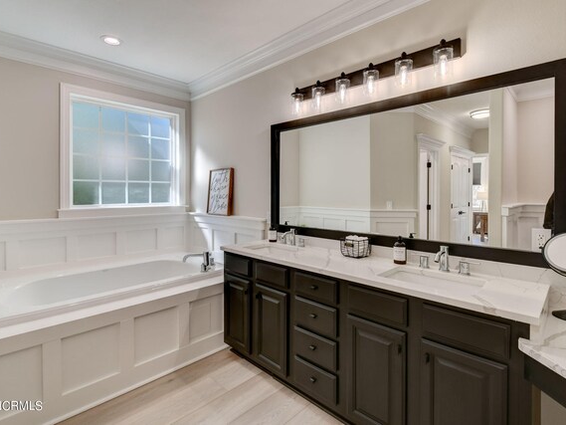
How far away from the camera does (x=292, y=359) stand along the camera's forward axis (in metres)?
2.10

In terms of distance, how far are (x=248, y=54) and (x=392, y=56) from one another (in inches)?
57.3

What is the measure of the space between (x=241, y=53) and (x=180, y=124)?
1348 millimetres

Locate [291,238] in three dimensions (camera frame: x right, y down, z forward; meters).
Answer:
(0.07, 0.22, 2.68)

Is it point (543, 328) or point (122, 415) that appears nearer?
point (543, 328)

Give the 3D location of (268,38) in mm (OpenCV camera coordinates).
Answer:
(-133, -1503, 2679)

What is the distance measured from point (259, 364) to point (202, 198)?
211cm

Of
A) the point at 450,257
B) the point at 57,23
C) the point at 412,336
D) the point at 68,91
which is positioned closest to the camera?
the point at 412,336

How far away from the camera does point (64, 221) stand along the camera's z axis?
117 inches

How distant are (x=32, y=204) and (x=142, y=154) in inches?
49.6

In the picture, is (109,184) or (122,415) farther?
(109,184)

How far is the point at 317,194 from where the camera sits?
8.31ft

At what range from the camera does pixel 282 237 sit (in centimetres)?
278

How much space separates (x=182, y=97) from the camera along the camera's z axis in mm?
3851

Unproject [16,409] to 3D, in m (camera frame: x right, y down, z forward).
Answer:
(-1.51, 1.11, 1.70)

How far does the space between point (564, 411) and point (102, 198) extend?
392cm

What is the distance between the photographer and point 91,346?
1969mm

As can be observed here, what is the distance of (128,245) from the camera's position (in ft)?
11.3

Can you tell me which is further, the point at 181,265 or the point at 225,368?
the point at 181,265

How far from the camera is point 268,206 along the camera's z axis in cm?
297

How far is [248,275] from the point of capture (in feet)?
7.89

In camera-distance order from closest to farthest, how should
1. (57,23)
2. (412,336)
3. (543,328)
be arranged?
(543,328)
(412,336)
(57,23)

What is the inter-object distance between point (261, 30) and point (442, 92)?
153cm
